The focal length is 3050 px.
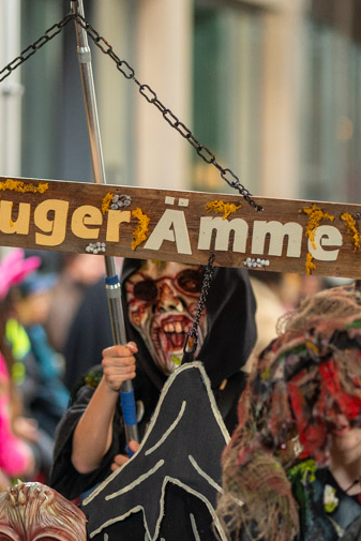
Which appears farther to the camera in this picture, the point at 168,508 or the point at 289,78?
the point at 289,78

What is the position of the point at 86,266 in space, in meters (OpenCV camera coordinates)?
(-0.56, -0.03, 18.05)

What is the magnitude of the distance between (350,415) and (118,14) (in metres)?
20.7

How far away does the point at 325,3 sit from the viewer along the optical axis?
3688 cm

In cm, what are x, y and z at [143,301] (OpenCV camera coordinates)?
(-10, 8, 782)

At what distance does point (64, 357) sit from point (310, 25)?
19.0 meters

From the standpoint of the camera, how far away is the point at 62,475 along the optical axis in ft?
25.7

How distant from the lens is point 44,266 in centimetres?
1928

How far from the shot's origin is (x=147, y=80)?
1071 inches

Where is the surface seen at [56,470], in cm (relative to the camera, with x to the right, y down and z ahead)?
(-32, 52, 784)

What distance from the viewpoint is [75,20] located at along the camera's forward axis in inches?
290

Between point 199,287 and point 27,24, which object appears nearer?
point 199,287

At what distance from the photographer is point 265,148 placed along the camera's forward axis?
110 feet

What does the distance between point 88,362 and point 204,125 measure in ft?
46.3

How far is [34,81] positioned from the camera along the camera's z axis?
23146 mm

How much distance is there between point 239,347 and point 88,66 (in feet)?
2.90

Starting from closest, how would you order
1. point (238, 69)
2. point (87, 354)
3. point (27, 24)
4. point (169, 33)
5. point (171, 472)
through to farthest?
point (171, 472) → point (87, 354) → point (27, 24) → point (169, 33) → point (238, 69)

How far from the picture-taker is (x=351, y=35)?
135 ft

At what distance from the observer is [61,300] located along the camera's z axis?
18825mm

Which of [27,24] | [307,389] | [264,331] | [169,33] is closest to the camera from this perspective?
[307,389]

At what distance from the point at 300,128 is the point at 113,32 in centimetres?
941

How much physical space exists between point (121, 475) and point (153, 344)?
1.66 feet

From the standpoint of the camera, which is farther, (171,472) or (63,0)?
(63,0)
